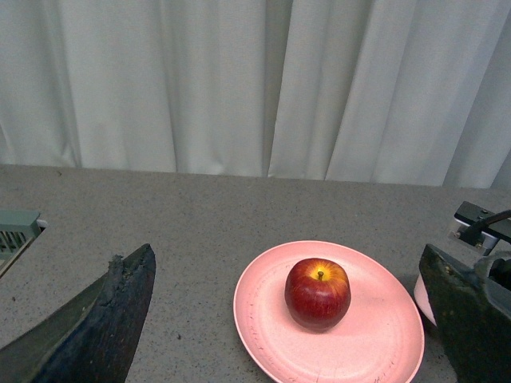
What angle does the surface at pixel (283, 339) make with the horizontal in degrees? 2°
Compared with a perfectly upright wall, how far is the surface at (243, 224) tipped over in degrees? 90°
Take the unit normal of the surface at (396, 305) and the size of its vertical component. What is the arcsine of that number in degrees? 48°
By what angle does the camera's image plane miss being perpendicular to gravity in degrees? 57°
